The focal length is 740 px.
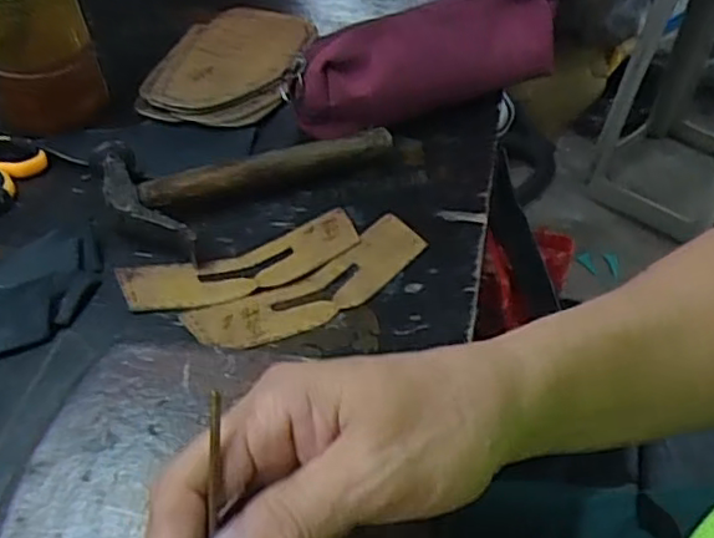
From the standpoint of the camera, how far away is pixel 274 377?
0.786ft

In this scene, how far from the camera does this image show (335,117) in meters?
0.507

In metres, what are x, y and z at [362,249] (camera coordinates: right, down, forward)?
(0.003, -0.011, 0.434)

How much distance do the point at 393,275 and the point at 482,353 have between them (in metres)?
0.173

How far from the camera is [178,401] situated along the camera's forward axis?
0.339m

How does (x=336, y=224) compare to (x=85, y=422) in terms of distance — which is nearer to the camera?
(x=85, y=422)

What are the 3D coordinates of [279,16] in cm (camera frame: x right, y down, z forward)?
(-6.8, -22.2, 65.1)

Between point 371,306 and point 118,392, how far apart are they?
138mm

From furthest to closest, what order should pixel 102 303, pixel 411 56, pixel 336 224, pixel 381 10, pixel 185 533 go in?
pixel 381 10
pixel 411 56
pixel 336 224
pixel 102 303
pixel 185 533

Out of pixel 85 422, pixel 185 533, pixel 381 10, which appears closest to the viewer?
pixel 185 533

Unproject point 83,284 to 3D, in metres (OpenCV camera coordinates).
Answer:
(-0.152, 0.009, 0.412)

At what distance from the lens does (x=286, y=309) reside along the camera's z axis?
0.405m

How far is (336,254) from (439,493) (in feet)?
0.738

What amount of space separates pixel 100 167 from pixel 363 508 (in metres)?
0.340

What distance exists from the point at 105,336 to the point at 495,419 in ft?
0.785

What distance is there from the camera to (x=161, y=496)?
21.9cm

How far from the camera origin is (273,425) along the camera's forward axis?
0.743ft

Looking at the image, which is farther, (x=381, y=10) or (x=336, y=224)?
(x=381, y=10)

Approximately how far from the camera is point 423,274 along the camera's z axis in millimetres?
422

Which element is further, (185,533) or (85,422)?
(85,422)

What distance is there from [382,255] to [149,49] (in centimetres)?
35.3

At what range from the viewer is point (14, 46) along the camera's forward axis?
19.61 inches

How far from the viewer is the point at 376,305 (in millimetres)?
405
